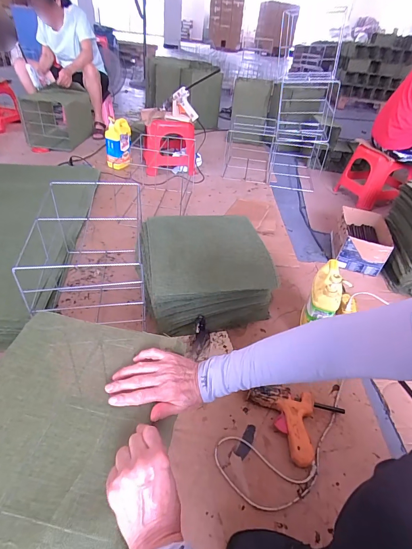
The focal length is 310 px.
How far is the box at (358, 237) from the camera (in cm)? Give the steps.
Opposite edges: (363, 209), (363, 274)
True span ≈ 26.8 cm
Span in pixels = 274 - 209 = 65 px
Depth = focal length · true span / span in pixels = 310 · 26.8 / 65 = 127.8 cm
